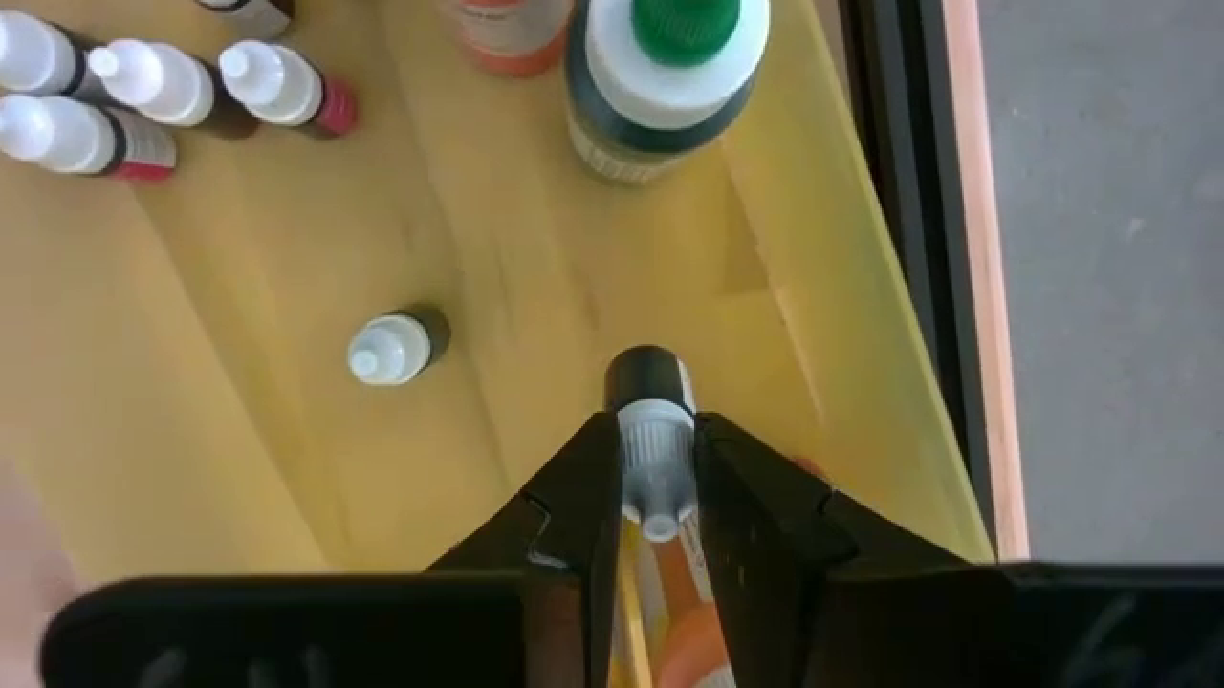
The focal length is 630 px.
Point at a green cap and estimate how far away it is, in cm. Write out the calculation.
Location: (670, 37)
Opposite edges: (635, 33), (731, 33)
Span in the image = 731 − 635 = 96 px
Real span ≈ 1.4 cm
Depth = focal length × real span ÷ span in the image = 630 × 1.4 ÷ 96 = 9.2 cm
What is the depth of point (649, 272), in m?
0.194
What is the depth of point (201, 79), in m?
0.151
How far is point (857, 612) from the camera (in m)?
0.055
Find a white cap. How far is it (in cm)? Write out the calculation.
Location: (389, 346)
Opposite edges: (361, 379), (418, 323)
Span in the image = √((418 − 361)² + (379 − 323)²) = 80 px
Real span ≈ 2.1 cm
Depth = focal length × real span ÷ span in the image = 630 × 2.1 ÷ 80 = 16.5 cm
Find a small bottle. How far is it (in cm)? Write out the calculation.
Location: (291, 96)
Opposite edges: (267, 121), (306, 61)
Span in the image = √((306 − 267)² + (121 − 61)²) = 72 px
Real span ≈ 1.7 cm
Depth = focal length × real span ÷ span in the image = 630 × 1.7 ÷ 72 = 14.9 cm
